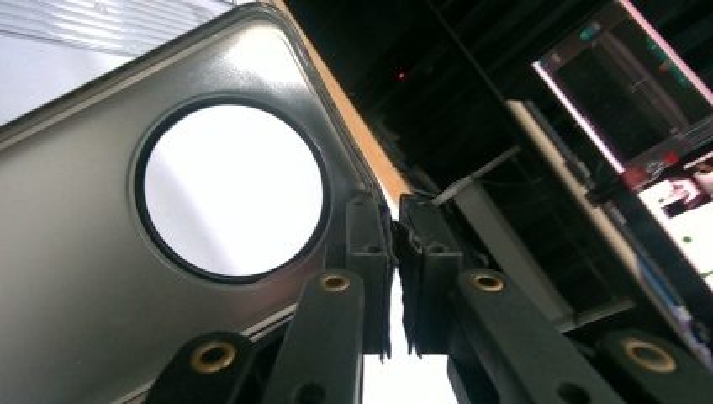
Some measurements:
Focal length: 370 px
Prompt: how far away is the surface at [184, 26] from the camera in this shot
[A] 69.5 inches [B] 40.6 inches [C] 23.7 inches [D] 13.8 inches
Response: [D] 13.8 inches

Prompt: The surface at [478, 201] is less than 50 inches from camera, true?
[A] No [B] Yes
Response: [A] No

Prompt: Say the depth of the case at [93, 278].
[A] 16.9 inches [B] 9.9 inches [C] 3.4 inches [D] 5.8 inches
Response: [C] 3.4 inches

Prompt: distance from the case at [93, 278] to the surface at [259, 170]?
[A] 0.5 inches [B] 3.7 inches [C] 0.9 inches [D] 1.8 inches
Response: [D] 1.8 inches

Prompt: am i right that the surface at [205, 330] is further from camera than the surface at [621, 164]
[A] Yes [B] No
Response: [B] No

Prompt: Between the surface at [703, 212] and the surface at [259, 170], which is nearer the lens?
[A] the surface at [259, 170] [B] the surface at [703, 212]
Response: [A] the surface at [259, 170]

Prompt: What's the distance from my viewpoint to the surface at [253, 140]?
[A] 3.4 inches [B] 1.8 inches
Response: [A] 3.4 inches

